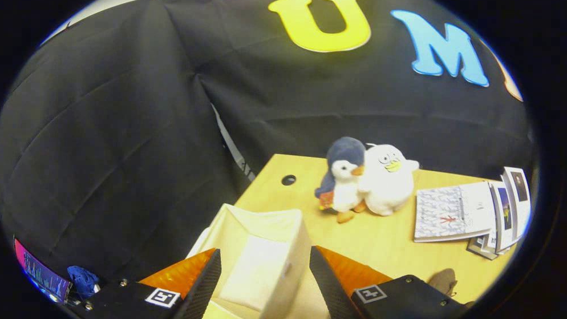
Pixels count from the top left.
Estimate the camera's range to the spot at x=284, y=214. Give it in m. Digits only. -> 0.36
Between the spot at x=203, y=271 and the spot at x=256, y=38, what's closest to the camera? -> spot at x=203, y=271
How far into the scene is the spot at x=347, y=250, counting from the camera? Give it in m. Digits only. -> 0.38
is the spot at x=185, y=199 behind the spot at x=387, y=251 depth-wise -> Yep.
